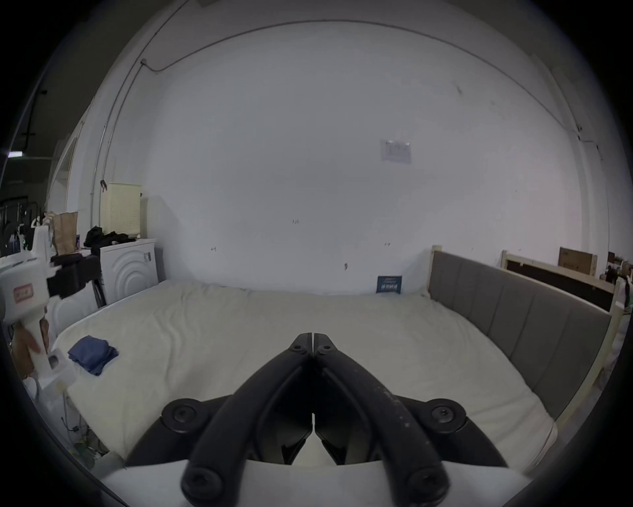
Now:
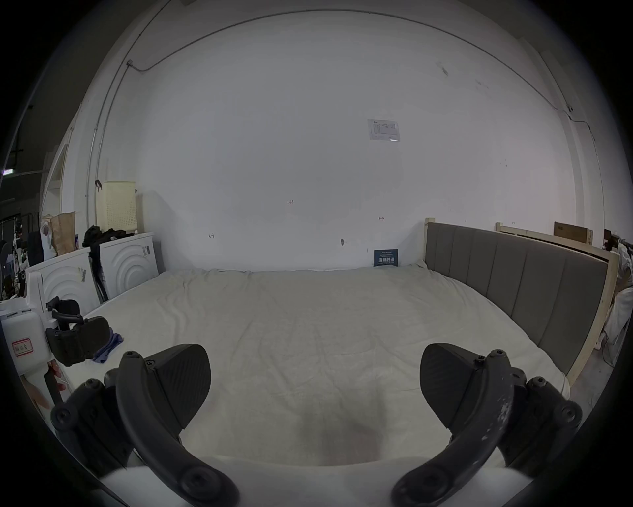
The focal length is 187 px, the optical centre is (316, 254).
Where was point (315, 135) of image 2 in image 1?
[323, 154]
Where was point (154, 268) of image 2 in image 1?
[154, 276]
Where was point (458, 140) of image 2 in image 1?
[470, 162]
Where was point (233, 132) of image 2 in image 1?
[241, 147]
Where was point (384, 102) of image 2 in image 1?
[395, 121]
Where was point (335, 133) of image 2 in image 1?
[343, 154]
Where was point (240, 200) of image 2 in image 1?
[245, 217]
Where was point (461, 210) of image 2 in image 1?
[470, 236]
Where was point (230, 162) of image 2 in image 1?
[237, 179]
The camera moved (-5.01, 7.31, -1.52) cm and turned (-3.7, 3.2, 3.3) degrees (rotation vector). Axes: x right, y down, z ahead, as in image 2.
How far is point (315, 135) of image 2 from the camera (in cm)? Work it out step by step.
Match in image 1: (323, 154)
Lens distortion: too large to triangulate
Depth ≈ 110.1 cm
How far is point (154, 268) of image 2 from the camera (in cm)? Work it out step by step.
Match in image 1: (154, 276)
Lens distortion: too large to triangulate
Depth ≈ 120.5 cm
